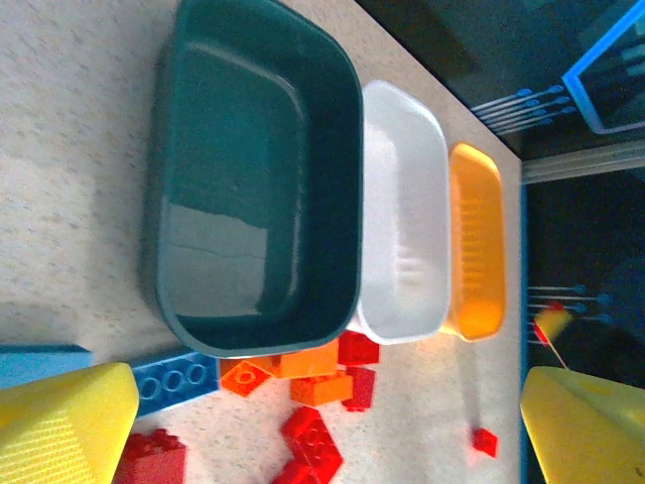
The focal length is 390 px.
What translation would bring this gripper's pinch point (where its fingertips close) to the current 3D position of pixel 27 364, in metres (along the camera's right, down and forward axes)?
(-0.147, 0.027, 0.099)

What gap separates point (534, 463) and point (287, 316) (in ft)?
2.327

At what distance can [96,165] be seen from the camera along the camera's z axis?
0.810ft

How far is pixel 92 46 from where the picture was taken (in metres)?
0.249

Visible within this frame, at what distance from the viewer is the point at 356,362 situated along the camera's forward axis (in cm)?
37.7

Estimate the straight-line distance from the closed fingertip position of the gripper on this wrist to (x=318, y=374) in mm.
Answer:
250

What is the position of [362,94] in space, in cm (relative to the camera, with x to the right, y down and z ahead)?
(3.4, -12.6, 33.5)

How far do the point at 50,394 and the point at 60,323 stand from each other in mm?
187

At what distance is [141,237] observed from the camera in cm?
26.4

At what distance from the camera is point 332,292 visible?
32.3 cm

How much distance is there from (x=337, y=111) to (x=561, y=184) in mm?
680

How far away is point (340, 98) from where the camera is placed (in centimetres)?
34.0

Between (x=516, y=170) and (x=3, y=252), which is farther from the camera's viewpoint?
(x=516, y=170)

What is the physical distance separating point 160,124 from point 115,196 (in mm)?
58

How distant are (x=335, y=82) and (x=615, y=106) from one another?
545mm

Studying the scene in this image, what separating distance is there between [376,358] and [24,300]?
30.0 cm

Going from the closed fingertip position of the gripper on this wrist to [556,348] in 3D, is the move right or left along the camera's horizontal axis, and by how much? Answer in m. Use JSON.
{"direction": "right", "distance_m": 0.229}

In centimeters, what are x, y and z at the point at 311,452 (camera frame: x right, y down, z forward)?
(-0.9, 18.0, 33.4)

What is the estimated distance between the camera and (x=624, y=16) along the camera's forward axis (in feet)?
1.482

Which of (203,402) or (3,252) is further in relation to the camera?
(203,402)

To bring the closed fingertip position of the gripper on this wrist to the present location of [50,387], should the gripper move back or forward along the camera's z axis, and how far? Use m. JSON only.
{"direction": "back", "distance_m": 0.017}

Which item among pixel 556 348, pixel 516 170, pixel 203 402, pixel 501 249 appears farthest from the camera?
pixel 516 170

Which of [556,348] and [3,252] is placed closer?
[3,252]

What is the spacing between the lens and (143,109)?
10.66 inches

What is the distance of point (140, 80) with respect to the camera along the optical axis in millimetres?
270

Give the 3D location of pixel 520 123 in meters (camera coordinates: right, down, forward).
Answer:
(0.353, -0.210, 0.693)

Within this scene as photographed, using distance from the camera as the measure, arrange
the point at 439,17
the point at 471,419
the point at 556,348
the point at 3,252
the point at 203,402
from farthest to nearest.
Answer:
the point at 471,419 → the point at 439,17 → the point at 556,348 → the point at 203,402 → the point at 3,252
